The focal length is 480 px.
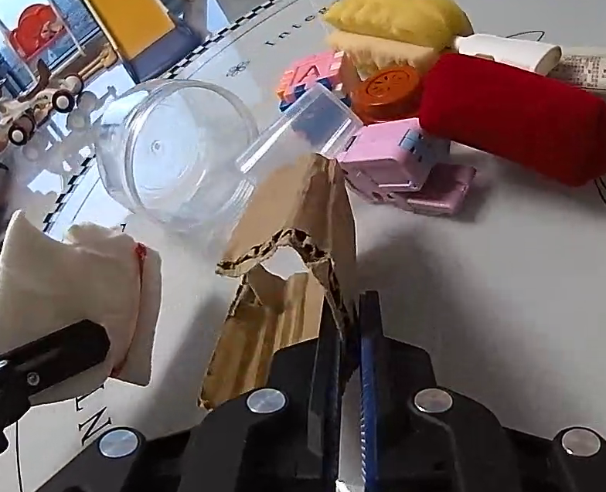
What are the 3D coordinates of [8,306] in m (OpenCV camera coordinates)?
(-0.107, 0.025, 0.148)

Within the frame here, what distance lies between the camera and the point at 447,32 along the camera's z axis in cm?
20.7

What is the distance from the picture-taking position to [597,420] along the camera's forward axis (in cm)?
11.2

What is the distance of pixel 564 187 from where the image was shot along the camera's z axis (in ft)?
0.550

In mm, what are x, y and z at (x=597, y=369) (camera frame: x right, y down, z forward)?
(88, 41, 122)

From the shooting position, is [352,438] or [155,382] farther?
[155,382]

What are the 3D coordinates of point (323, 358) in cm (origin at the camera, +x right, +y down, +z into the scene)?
(0.4, 2.3, 9.7)

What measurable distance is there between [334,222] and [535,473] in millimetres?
86

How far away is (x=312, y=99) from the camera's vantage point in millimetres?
228

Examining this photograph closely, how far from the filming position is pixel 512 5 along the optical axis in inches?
10.58

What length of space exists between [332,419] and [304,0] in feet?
1.510

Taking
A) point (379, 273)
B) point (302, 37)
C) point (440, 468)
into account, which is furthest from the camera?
point (302, 37)

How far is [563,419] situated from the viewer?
118 mm

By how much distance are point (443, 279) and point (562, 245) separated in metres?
0.046

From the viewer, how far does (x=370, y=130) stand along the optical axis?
0.642 feet

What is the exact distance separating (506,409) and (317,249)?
0.253 ft

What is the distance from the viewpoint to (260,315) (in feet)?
0.503

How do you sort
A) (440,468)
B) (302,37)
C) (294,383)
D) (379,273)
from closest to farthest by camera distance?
(440,468) → (294,383) → (379,273) → (302,37)

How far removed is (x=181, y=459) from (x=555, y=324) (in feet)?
0.397

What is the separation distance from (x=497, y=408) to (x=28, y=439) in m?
0.235

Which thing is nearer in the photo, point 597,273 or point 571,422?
point 571,422

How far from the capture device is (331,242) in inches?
4.90

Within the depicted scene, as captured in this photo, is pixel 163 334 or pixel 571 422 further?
pixel 163 334
